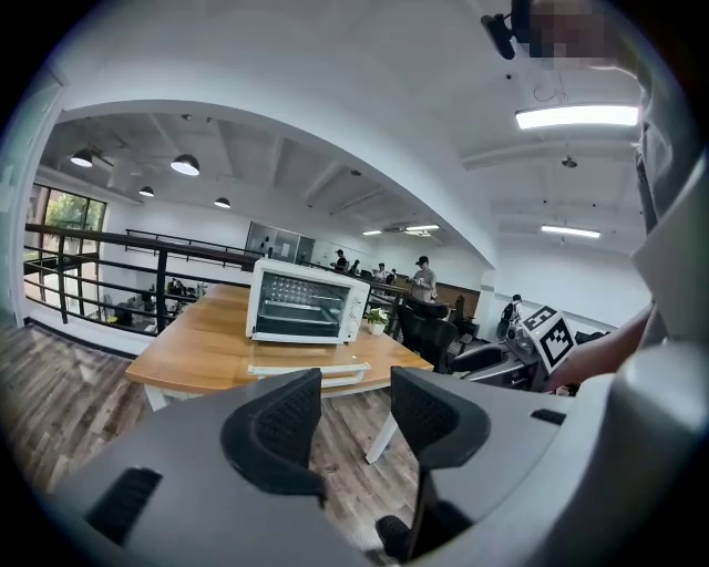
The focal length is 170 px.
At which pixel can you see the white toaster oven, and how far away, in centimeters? (306, 302), 80.4 centimeters
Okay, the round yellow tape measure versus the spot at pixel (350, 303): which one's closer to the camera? Round yellow tape measure not found.
